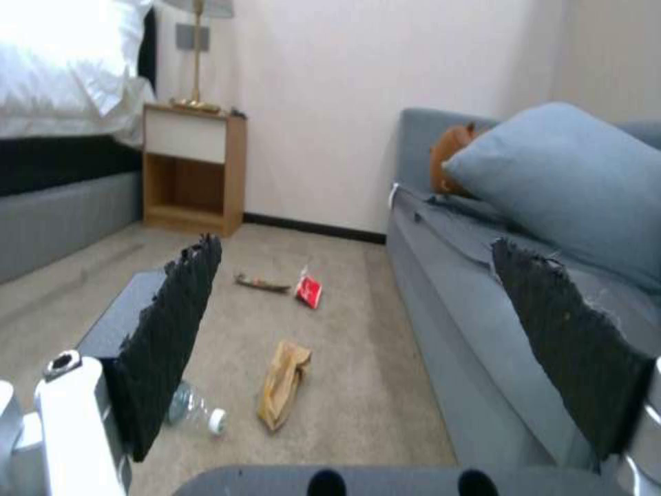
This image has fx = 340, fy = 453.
Operator: Report the depth value at pixel x=434, y=163.
Robot: 1.4 metres
Operator: Depth to pixel x=452, y=38, please.
Robot: 1.7 metres
Operator: Say the depth of pixel x=627, y=243.
Robot: 0.7 metres
Operator: Which of the two, pixel x=600, y=380 or pixel x=361, y=222, is further from the camera?
Robot: Pixel x=361, y=222
